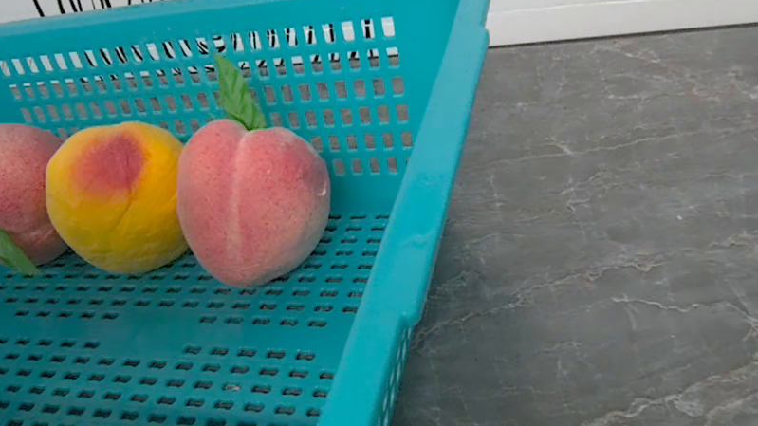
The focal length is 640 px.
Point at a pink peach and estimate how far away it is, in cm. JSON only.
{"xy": [254, 194], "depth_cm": 28.7}
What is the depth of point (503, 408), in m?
0.260
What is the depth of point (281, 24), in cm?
32.4
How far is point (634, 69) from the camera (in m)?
0.401
